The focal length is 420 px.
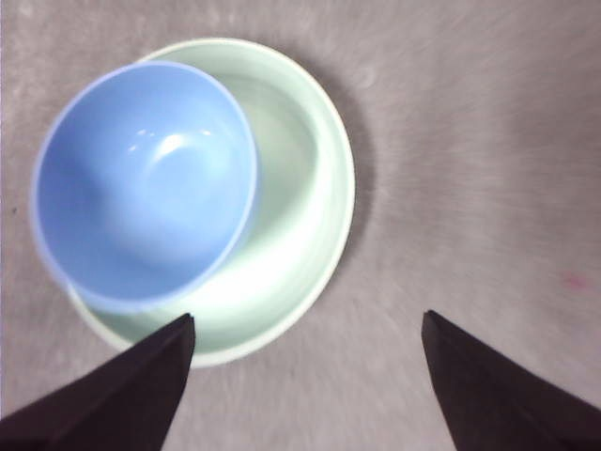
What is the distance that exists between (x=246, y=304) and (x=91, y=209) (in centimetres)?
11.7

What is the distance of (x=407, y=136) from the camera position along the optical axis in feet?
0.854

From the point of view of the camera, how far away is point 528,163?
242 millimetres

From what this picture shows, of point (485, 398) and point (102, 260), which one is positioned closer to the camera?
point (485, 398)

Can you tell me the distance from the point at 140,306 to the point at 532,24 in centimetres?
27.8

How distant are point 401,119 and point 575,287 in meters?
0.135

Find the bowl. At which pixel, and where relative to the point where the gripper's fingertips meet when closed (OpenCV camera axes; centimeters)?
(141, 183), offset (-11.6, -5.8, 17.0)

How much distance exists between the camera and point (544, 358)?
225mm

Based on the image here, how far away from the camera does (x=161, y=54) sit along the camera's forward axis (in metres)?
0.286

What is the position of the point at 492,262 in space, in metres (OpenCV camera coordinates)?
(0.103, 0.021, 0.238)

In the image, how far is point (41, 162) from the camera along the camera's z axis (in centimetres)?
24.9

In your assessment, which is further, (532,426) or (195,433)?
(195,433)

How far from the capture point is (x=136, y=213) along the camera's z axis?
28.8cm

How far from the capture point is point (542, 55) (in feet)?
0.823

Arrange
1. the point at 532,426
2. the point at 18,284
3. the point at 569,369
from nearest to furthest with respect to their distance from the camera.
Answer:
the point at 532,426 < the point at 569,369 < the point at 18,284

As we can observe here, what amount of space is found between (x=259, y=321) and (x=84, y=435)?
0.178 meters

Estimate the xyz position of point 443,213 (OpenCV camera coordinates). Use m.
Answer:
(0.079, -0.006, 0.248)

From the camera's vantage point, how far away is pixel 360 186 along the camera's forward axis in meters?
0.262
